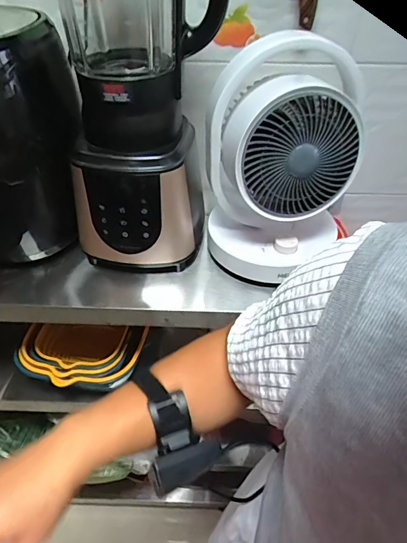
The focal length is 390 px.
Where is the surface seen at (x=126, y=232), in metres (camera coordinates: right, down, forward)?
(-0.112, -0.057, 0.572)

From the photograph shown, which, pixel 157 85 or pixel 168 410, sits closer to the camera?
pixel 168 410

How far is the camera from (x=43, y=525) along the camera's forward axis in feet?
1.041

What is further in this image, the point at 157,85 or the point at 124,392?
the point at 157,85

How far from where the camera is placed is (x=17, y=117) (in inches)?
20.57

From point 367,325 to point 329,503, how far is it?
3.92 inches

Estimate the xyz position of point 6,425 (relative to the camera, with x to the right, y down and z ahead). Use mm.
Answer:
(-479, 374, 954)

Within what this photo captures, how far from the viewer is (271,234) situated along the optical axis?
63.6cm

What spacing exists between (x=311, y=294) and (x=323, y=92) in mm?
329

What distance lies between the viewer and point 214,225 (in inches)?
25.24

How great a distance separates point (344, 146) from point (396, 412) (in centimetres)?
40.2

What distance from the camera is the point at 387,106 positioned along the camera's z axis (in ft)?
2.289

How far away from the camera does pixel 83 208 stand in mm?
570

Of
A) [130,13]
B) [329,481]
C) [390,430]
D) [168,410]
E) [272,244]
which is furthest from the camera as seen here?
[272,244]

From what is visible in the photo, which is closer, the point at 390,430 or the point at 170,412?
the point at 390,430

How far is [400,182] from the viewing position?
807mm

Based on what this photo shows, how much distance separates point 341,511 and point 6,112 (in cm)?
56.2

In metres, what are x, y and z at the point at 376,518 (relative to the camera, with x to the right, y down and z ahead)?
(0.082, 0.117, 0.186)

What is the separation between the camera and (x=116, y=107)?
1.620ft

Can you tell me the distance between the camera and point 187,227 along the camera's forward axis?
0.614 meters

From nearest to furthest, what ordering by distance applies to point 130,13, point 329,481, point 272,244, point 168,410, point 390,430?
point 390,430, point 329,481, point 168,410, point 130,13, point 272,244

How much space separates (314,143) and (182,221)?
0.713ft

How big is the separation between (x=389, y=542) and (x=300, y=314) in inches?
4.64
